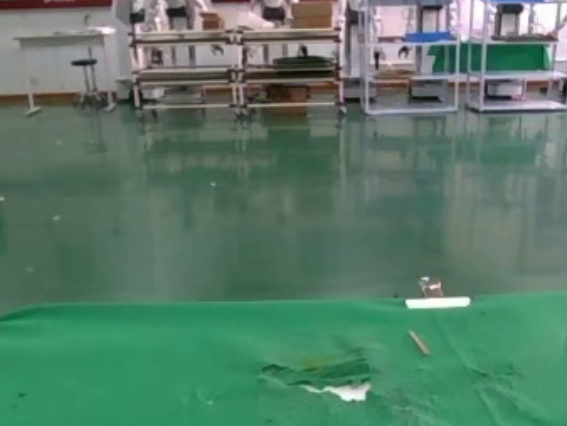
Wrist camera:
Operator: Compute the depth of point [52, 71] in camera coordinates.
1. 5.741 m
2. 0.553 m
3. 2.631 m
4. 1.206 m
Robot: 1
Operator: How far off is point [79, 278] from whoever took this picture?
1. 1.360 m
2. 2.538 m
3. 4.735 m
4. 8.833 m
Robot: 2
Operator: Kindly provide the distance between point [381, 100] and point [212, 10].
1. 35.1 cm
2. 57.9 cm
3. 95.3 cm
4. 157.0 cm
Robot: 4
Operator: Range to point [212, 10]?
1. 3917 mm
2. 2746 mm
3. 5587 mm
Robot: 3
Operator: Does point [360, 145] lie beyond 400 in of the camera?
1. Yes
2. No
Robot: 2
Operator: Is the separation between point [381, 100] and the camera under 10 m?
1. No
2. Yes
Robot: 2
